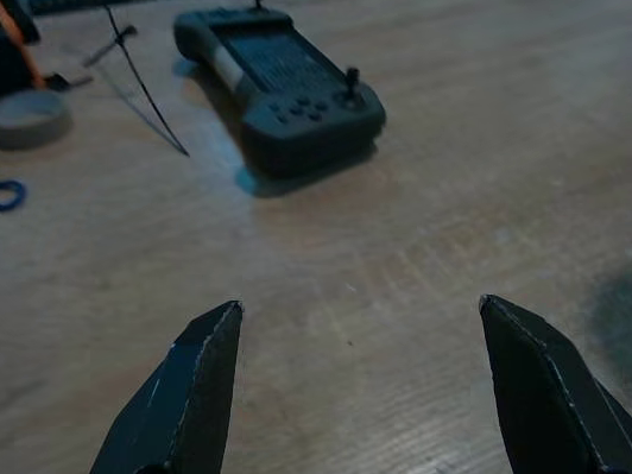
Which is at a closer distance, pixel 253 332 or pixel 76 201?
pixel 253 332

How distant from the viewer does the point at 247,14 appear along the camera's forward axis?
1.276 feet

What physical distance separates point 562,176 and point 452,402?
176 mm

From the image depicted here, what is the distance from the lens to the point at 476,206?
10.92 inches

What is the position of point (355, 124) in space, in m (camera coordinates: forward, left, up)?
(0.291, -0.024, 0.067)

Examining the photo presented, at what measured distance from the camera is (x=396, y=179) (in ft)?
0.97

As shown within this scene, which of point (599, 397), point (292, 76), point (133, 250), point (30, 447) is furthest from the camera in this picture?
point (292, 76)

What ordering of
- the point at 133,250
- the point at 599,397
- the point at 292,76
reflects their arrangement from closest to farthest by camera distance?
the point at 599,397
the point at 133,250
the point at 292,76

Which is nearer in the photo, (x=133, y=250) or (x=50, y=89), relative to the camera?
(x=133, y=250)

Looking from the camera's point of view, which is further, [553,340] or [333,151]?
[333,151]

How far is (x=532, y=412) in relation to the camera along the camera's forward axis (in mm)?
80

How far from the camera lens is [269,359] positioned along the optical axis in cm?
20.3

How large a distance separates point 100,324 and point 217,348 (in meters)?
0.15

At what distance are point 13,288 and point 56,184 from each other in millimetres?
80

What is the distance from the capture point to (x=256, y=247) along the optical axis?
0.25 metres

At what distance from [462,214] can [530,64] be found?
0.674ft

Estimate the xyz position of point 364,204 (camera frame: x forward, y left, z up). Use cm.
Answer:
(27.9, -2.8, 1.8)

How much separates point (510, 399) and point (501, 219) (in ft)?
0.64

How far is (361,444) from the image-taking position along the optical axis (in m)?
0.18

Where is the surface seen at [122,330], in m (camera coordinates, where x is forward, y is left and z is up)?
(0.216, 0.087, -0.042)

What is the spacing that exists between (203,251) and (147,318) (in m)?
0.05

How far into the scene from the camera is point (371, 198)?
0.28 meters

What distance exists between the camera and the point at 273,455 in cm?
17.4
